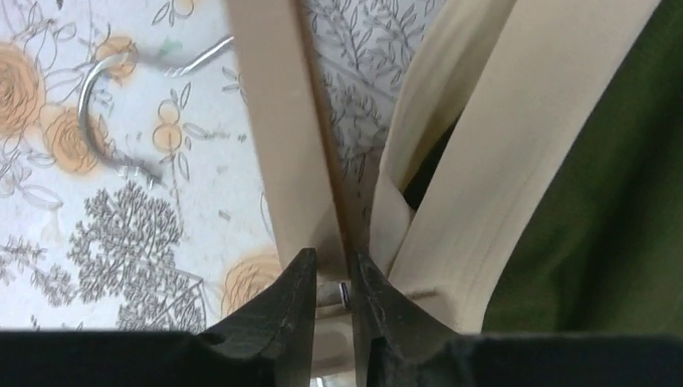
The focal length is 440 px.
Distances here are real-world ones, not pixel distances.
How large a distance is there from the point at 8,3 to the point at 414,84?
0.572 feet

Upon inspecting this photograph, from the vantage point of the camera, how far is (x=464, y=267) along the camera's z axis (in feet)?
0.483

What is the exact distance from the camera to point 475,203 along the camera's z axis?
0.469 feet

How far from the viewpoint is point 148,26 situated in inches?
6.78

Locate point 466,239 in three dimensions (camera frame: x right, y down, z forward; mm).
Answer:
(42, 16, 146)

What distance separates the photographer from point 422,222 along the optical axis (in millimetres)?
146

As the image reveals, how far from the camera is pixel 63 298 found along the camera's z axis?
0.619ft

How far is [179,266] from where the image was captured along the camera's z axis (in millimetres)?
178

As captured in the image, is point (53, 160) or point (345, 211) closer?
point (345, 211)

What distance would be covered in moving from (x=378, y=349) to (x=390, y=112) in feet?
0.353

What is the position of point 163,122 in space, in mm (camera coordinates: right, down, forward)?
(-72, -29, 174)

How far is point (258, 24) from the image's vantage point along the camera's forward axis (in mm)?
162

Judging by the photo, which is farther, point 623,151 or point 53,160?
point 53,160

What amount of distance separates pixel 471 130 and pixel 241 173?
0.087m

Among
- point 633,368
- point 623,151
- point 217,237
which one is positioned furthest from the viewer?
point 217,237

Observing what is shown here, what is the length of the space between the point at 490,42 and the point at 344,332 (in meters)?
0.107

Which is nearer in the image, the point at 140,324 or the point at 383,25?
the point at 383,25

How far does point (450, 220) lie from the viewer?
14.5 cm

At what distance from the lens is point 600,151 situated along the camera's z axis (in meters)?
0.145

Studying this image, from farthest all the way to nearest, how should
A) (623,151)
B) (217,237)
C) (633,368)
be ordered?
1. (217,237)
2. (623,151)
3. (633,368)

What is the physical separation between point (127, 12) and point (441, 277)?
0.520 ft

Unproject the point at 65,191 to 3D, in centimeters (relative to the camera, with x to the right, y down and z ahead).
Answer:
(-11.9, -0.1, 18.4)

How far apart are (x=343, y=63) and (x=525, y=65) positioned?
0.204 feet
